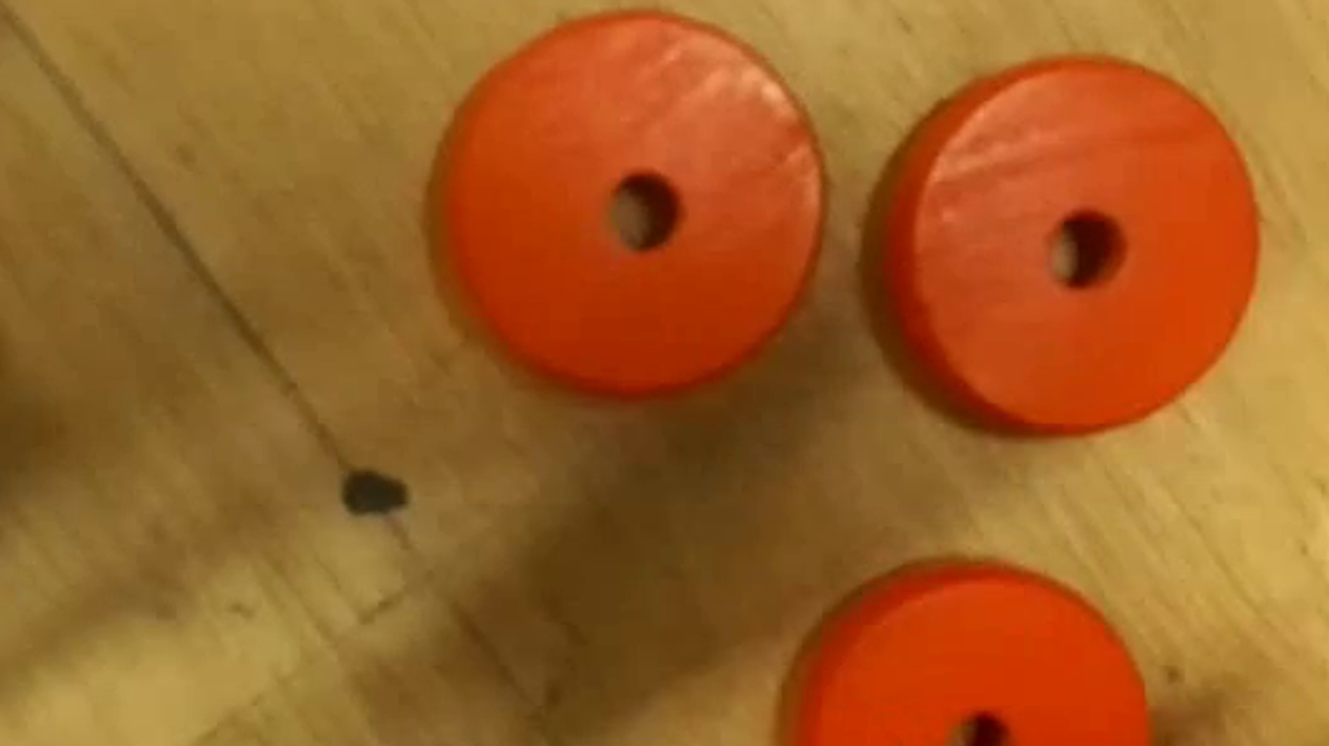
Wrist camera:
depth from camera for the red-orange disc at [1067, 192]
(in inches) It's about 7.0 inches away.
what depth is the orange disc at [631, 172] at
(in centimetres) Estimated at 17.4 centimetres.
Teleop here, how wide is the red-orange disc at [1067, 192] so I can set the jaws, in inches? About 1.4 inches, judging by the image.
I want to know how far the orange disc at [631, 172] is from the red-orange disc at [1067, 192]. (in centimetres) Somewhere around 4.2 centimetres.
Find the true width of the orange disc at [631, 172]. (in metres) 0.037 metres or so.
